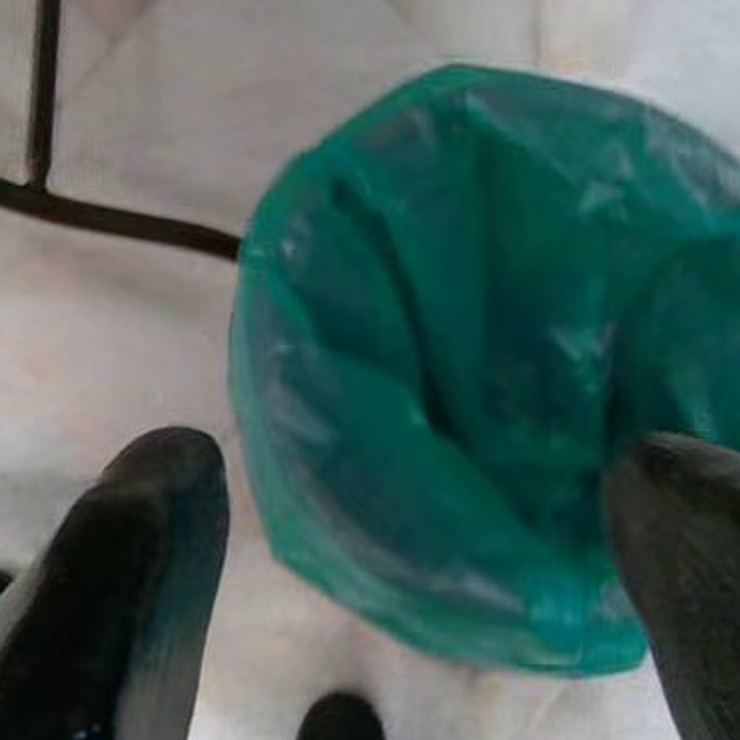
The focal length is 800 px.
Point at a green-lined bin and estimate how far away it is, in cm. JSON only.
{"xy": [515, 368], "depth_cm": 58.2}
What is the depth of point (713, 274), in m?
0.402
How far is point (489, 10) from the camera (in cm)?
74.5
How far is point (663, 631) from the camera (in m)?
0.087
